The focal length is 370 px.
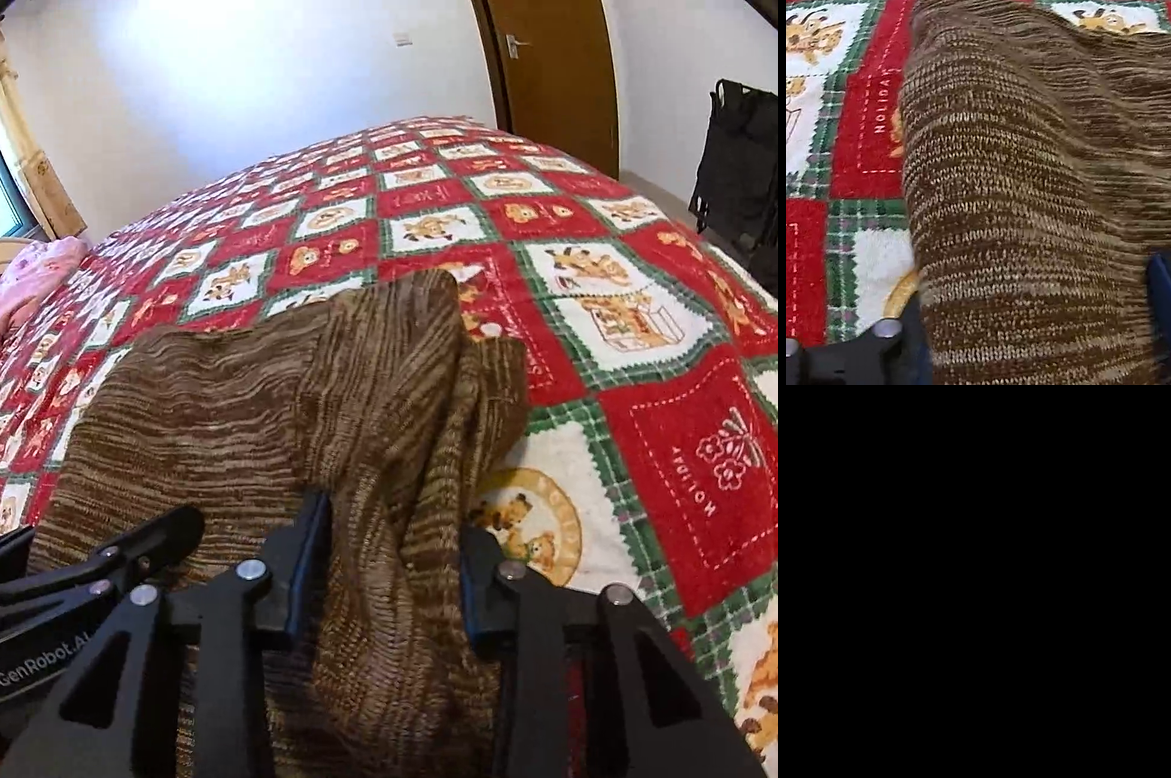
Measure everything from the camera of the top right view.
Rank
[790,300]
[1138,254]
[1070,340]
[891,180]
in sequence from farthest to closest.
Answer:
[891,180] → [790,300] → [1138,254] → [1070,340]

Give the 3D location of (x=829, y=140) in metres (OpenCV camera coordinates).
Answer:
(-0.066, -0.021, 0.152)

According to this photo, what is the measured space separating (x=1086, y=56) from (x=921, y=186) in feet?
0.279

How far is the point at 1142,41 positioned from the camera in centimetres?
14.0

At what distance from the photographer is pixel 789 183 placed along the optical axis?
5.54 inches

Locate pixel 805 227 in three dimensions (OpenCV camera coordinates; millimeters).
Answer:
(-68, 14, 132)

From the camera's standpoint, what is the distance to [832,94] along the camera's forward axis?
16.5 cm

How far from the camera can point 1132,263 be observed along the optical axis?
94mm

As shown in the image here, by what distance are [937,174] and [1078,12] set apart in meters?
0.172

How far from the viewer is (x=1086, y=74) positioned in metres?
0.122

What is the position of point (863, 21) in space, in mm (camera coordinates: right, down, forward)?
(-74, -98, 196)

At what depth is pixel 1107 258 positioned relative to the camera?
88 mm

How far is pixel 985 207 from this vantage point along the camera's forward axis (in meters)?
0.082

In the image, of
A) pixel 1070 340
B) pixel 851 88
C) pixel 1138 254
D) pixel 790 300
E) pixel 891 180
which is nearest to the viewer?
pixel 1070 340

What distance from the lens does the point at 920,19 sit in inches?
5.22

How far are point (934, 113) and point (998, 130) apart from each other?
0.018m

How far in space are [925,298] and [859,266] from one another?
0.186 feet

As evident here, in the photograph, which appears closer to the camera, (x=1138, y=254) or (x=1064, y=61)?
(x=1138, y=254)

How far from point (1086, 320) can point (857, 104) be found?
0.448 feet

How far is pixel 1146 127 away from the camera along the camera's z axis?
0.118 meters

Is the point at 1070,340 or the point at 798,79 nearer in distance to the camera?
the point at 1070,340

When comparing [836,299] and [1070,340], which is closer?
[1070,340]

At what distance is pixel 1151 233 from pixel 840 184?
0.116 meters
